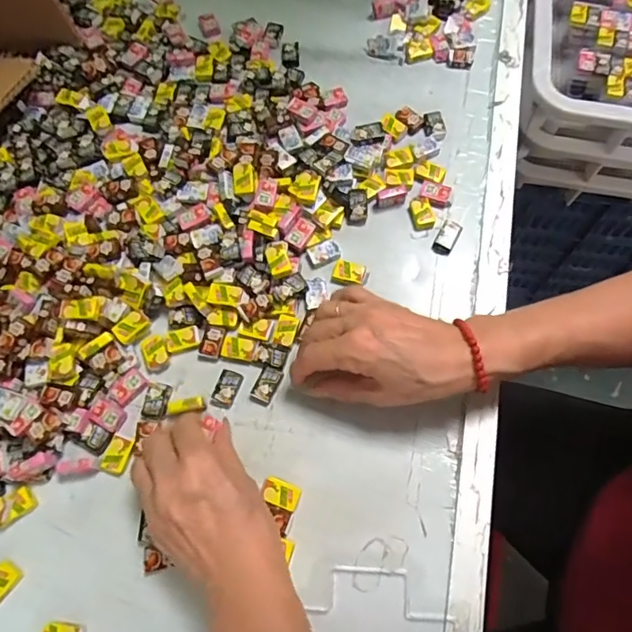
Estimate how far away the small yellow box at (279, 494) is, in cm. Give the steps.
Endpoints: (262, 487), (299, 501)
Actual size: about 2.8 cm
Apparent size = sqrt((299 - 262)^2 + (501 - 487)^2) = 40 px
Focal length: about 490 px
Depth = focal length * actual size / apparent size = 490 * 2.8 / 40 = 34.3 cm
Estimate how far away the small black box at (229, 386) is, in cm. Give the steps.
Endpoints: (234, 371), (218, 407)
Actual size: about 3.1 cm
Apparent size = sqrt((234 - 218)^2 + (407 - 371)^2) = 39 px
Depth = focal length * actual size / apparent size = 490 * 3.1 / 39 = 38.9 cm
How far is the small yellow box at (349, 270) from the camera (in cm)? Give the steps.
Endpoints: (331, 273), (367, 273)
Actual size: about 2.9 cm
Apparent size = 367 - 331 = 36 px
Depth = focal length * actual size / apparent size = 490 * 2.9 / 36 = 39.5 cm
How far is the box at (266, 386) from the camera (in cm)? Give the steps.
Endpoints: (275, 368), (257, 403)
Actual size: about 3.1 cm
Apparent size = sqrt((275 - 257)^2 + (403 - 368)^2) = 39 px
Depth = focal length * actual size / apparent size = 490 * 3.1 / 39 = 38.9 cm
